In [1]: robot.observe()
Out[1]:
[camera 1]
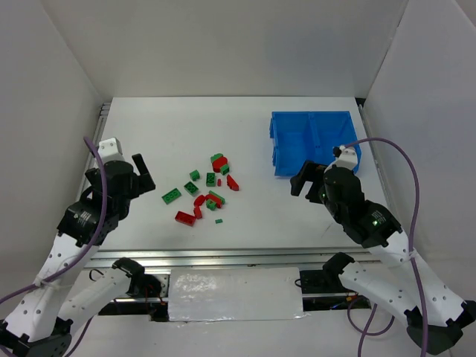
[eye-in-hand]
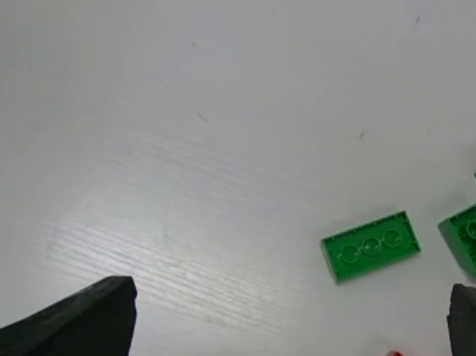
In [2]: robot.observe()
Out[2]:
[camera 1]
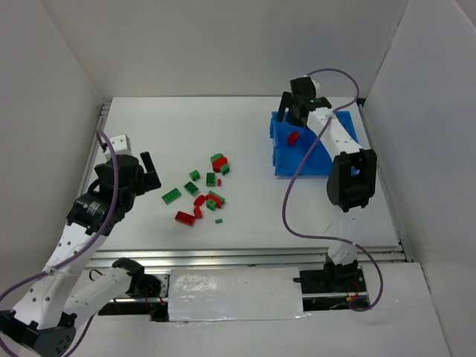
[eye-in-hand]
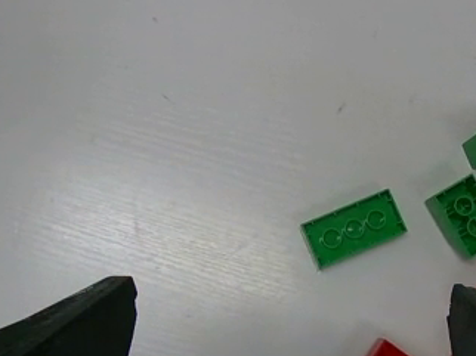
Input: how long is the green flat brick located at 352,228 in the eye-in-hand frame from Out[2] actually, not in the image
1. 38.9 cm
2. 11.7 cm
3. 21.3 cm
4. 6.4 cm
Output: 4
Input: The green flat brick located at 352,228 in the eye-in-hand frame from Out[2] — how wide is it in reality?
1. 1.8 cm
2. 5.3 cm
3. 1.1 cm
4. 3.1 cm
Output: 4
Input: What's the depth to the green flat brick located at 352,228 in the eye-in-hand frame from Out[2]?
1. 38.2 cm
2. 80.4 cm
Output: 1
